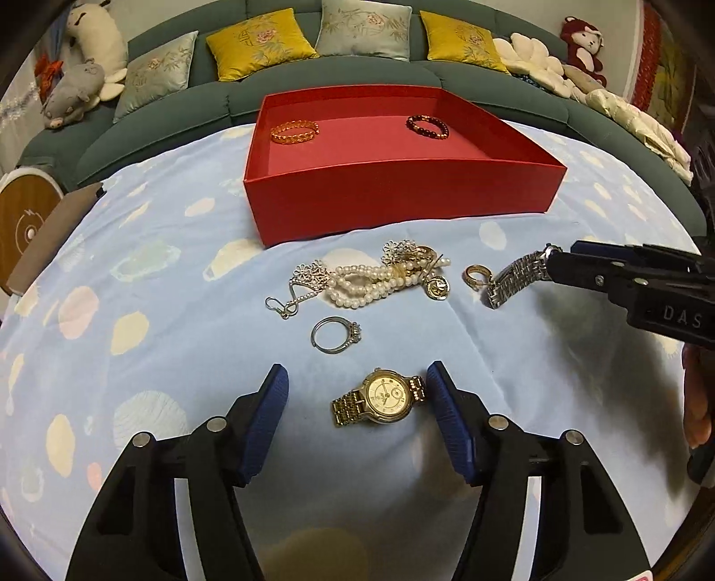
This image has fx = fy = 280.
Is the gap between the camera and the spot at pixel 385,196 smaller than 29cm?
Yep.

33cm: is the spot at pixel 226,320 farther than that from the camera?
Nope.

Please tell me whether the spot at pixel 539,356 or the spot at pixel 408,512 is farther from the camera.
spot at pixel 539,356

